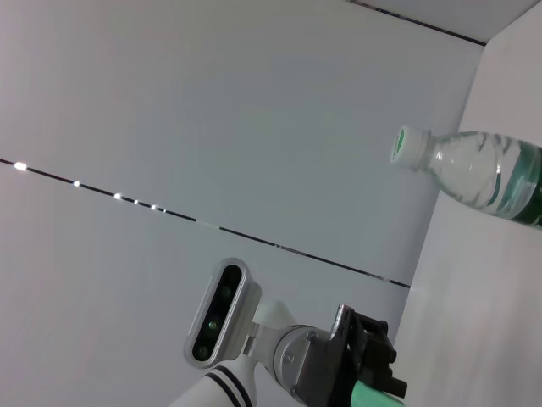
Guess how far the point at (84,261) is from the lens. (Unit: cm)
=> 81.2 cm
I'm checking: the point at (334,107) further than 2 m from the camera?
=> No
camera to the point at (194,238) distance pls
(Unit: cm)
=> 81.7 cm
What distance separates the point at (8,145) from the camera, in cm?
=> 80.3 cm
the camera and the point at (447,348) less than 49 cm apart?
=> No
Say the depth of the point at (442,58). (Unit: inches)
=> 32.1 in
